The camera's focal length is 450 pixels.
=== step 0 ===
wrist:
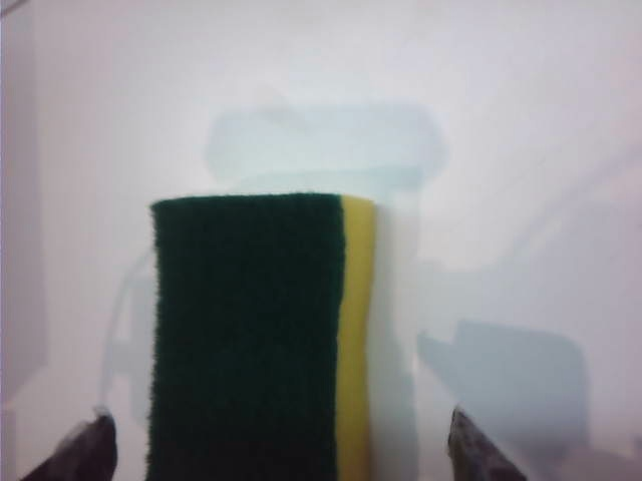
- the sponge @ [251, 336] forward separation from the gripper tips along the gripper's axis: 46 millimetres
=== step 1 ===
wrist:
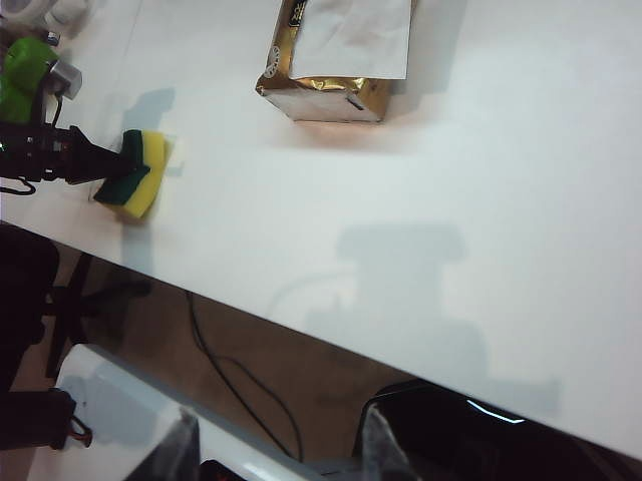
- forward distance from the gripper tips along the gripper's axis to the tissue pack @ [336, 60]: 283 millimetres
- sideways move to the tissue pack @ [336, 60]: right: 10 millimetres
